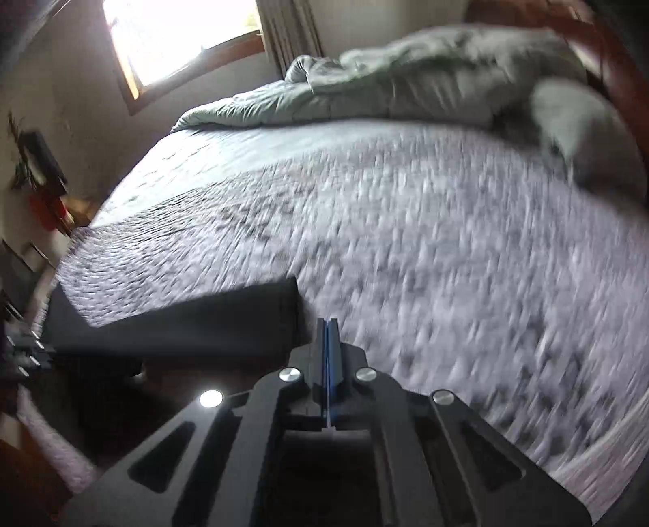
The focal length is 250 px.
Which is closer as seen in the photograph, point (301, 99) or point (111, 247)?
point (111, 247)

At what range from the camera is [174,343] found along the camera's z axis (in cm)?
24.0

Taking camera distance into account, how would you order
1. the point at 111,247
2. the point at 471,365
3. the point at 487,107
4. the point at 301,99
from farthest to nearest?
the point at 301,99
the point at 111,247
the point at 487,107
the point at 471,365

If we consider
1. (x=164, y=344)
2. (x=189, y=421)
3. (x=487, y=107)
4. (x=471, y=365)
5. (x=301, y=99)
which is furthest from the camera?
(x=301, y=99)

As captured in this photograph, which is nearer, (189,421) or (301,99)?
(189,421)

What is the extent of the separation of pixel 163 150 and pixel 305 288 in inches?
51.92

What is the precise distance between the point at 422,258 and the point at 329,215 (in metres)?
0.156

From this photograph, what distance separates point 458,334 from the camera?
0.209m

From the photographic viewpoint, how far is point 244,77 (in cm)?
140.2

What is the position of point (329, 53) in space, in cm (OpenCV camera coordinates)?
(2.3, -144.0, 123.5)

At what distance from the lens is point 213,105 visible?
100.6 centimetres

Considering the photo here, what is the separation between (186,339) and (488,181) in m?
0.502

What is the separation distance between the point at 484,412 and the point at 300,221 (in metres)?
0.343

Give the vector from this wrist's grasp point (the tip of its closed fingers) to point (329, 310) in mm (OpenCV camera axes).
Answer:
(2, 10, 135)

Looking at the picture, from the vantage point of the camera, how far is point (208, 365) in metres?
0.241

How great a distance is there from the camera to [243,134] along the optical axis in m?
0.856

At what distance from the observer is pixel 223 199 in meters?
0.506

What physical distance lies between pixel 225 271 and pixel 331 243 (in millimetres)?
156

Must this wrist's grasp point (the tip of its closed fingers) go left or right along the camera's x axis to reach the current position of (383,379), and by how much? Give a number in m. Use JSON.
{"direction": "right", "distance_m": 0.020}

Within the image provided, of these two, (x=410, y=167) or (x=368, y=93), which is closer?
(x=410, y=167)

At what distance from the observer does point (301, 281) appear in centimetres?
29.8

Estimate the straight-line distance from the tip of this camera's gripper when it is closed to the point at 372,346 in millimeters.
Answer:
113

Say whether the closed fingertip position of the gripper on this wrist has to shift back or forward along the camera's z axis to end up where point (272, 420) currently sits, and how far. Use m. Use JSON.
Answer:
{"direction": "back", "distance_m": 0.068}

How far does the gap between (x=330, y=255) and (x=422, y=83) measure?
535mm

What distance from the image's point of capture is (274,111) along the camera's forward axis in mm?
783

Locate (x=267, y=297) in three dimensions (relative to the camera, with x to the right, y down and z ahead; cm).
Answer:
(-6.5, 3.4, 27.0)

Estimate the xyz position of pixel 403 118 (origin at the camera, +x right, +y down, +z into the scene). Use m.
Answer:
(0.214, -0.406, 0.579)
